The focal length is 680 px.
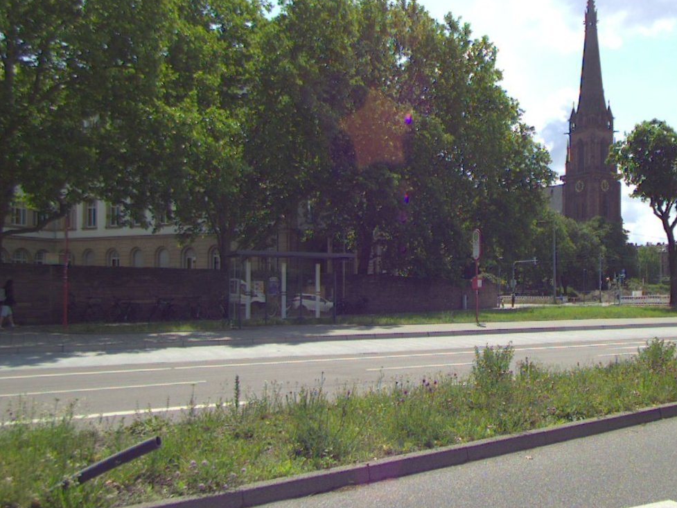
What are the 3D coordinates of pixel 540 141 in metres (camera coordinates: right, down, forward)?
(15.67, -8.37, 51.69)

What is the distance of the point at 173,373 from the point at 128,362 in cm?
312

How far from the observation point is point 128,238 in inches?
2498

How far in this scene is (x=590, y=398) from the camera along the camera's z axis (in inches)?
273

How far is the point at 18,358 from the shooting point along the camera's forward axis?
1597 cm

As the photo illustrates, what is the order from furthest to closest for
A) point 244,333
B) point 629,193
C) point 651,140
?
point 629,193 > point 651,140 > point 244,333

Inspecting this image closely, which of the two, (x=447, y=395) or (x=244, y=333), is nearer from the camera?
(x=447, y=395)

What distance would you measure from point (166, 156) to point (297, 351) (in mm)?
9155

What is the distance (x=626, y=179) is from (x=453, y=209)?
1444 centimetres

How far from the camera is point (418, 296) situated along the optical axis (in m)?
47.4

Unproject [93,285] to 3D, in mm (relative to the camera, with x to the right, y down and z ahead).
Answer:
(-9801, 1236, 28619)

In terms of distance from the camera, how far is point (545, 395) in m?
7.23

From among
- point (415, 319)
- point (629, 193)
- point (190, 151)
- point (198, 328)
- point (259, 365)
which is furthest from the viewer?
point (629, 193)

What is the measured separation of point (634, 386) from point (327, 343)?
39.0ft

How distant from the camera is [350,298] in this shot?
40656mm

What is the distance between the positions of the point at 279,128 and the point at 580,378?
21503mm

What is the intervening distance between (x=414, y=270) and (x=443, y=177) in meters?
7.12

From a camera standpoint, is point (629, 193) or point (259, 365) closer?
point (259, 365)

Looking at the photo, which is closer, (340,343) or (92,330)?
(340,343)

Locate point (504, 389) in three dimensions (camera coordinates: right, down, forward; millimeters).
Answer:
(1706, 1331, 6825)

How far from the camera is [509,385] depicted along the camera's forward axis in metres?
7.79

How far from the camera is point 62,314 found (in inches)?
898

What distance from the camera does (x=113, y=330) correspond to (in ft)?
68.4
